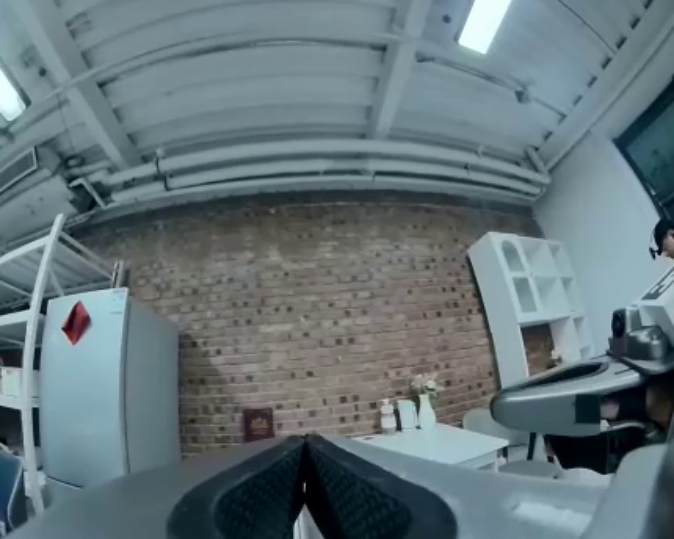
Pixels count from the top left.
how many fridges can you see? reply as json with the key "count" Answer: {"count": 1}
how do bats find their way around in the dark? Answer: most of them use echolocation, making high-pitched sounds and listening for the echoes.
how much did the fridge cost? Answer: can't tell from the photo
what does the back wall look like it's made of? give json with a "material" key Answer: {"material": "brick"}
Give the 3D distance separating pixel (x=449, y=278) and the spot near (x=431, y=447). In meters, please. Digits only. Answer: 1.24
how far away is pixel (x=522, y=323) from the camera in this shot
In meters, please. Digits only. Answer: 1.35
